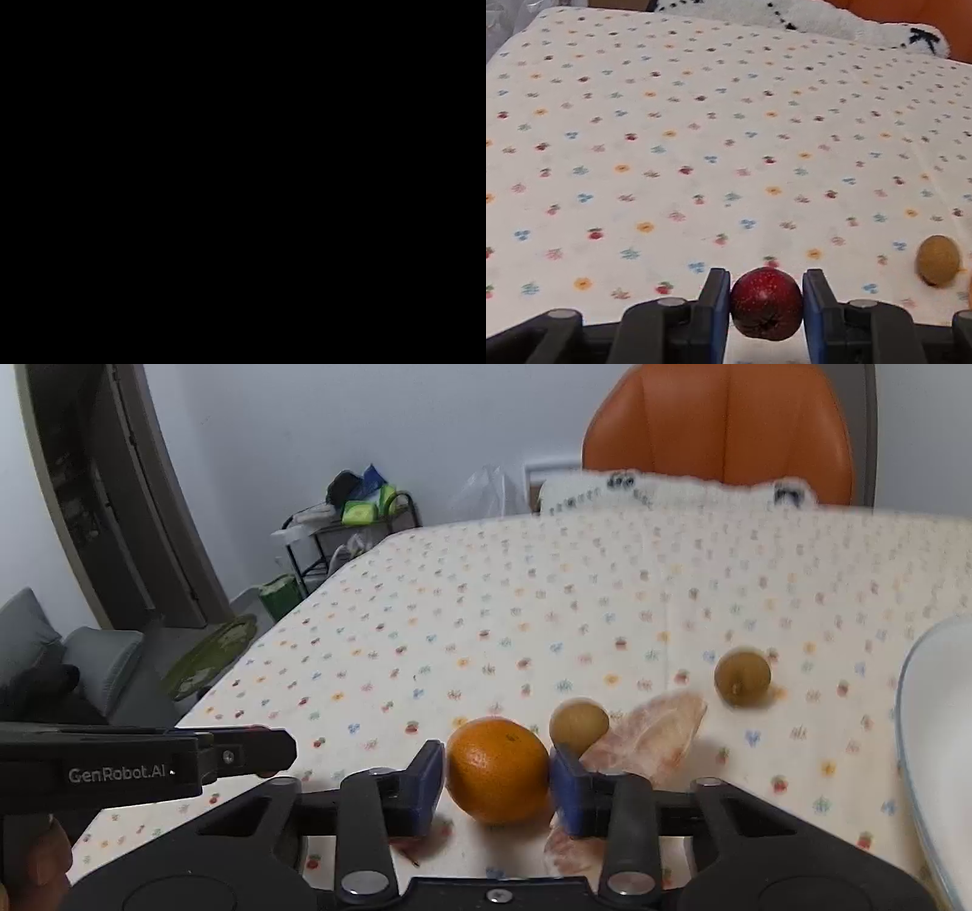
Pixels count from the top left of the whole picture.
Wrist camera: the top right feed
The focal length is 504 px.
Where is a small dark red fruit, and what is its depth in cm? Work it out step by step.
Pixel: (766, 303)
Edges: (766, 266), (766, 340)
Size in the image = 340 − 266 = 74 px
Real size ≈ 2.2 cm
Distance = focal length × real size ÷ size in the image = 504 × 2.2 ÷ 74 = 15.0 cm
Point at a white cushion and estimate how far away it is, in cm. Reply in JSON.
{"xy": [795, 9], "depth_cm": 75.1}
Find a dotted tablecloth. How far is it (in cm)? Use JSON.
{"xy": [707, 131], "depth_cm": 33.5}
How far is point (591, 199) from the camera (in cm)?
25.9
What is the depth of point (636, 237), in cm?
24.5
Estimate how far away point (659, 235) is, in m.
0.250
